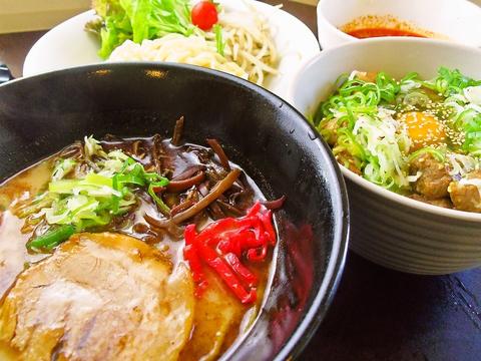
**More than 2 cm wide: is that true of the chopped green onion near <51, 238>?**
no

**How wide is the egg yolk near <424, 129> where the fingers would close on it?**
3.0 cm

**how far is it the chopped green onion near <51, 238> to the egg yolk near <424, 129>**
22.9 cm

